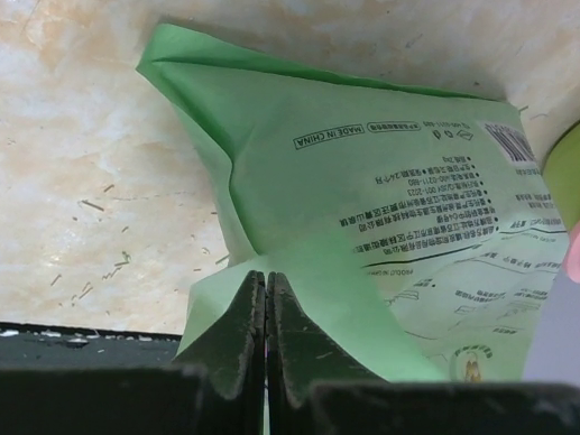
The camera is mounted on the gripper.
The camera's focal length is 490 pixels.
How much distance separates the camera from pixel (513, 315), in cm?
27.8 cm

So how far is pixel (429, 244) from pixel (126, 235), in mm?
185 mm

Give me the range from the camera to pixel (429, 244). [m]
0.207 m

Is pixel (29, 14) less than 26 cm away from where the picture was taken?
Yep

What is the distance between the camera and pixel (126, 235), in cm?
29.8 cm

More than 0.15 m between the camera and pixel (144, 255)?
Yep

